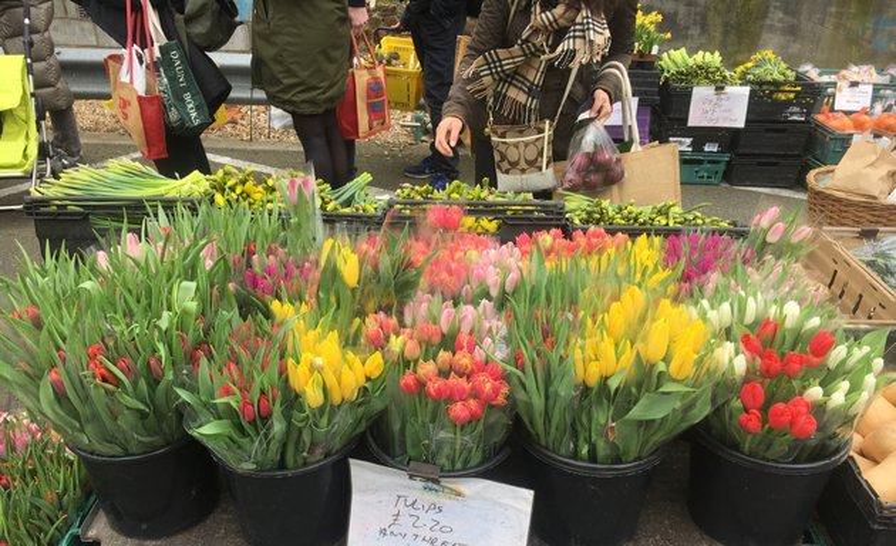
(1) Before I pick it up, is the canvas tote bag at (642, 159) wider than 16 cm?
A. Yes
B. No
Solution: A
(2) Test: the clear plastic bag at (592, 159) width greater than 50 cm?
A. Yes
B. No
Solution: B
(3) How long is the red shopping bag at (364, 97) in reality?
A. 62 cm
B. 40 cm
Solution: B
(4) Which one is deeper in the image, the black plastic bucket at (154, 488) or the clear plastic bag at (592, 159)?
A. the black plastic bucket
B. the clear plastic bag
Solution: B
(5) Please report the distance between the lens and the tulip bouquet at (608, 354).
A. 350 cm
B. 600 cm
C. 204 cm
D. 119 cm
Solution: C
